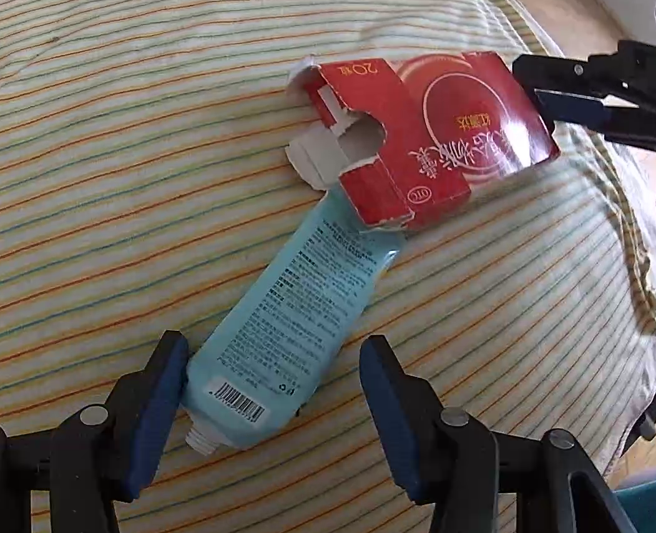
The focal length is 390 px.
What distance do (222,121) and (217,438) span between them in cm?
11.9

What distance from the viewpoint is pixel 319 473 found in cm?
12.1

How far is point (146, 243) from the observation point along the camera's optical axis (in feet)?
0.40

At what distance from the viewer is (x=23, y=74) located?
0.386 ft

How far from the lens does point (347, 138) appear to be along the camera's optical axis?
6.26 inches

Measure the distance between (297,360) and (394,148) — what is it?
0.283 ft

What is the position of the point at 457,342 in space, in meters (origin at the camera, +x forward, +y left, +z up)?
(0.152, -0.054, -0.032)

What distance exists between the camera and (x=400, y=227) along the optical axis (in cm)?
14.0

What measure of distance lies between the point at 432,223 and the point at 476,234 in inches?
1.01

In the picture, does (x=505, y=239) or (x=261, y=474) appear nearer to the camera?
(x=261, y=474)

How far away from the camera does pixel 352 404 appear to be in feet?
0.43

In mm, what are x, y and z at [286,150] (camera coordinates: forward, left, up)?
(150, 16, 47)

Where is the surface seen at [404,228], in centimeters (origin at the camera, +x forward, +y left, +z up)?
(14.2, -2.9, 1.4)

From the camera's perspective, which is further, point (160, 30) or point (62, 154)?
point (160, 30)

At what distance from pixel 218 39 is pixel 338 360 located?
0.15m

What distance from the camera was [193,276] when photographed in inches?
4.90

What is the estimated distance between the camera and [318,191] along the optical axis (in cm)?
15.0

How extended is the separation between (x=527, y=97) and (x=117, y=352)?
0.25m

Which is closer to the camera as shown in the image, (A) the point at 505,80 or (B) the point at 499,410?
(B) the point at 499,410

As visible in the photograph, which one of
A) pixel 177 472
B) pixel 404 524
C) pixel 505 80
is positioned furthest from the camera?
pixel 505 80

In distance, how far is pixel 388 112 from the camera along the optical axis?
148mm

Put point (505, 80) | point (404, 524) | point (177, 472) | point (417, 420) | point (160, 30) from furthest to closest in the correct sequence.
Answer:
point (505, 80), point (160, 30), point (404, 524), point (177, 472), point (417, 420)

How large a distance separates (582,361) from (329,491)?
0.16m
